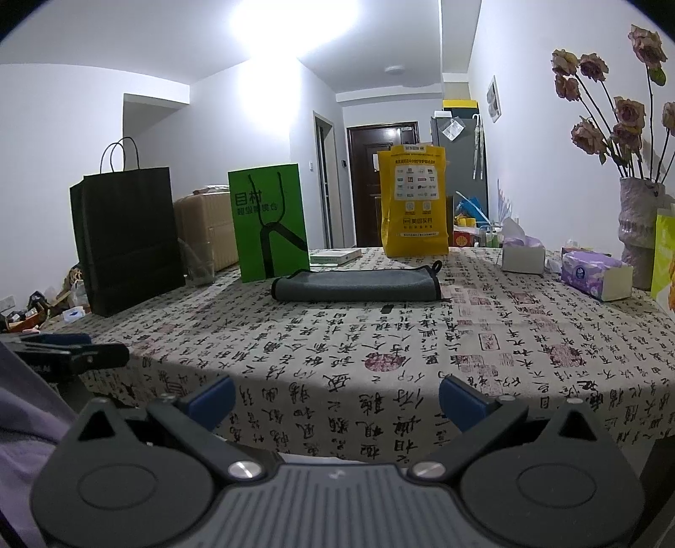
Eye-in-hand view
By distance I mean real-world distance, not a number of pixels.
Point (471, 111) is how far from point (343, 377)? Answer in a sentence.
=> Taking depth into account, point (343, 377) and point (471, 111) are 350.7 cm apart.
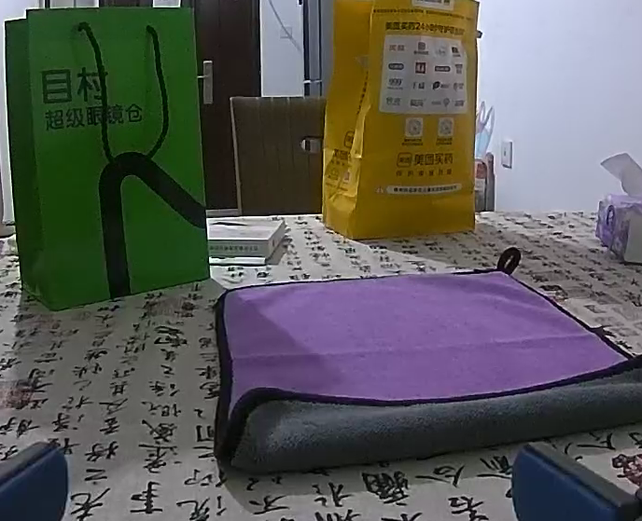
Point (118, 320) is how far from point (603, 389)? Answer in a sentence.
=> Taking depth into account, point (603, 389) and point (118, 320) are 38.1 cm apart.
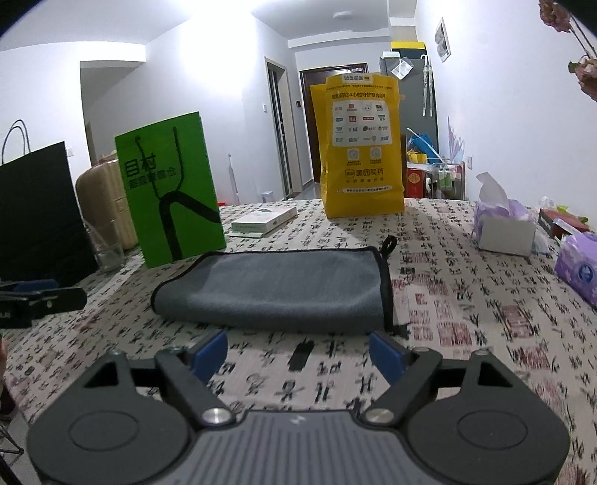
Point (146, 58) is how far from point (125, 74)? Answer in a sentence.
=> Taking depth into account, point (125, 74) and point (146, 58) are 40.8 cm apart.
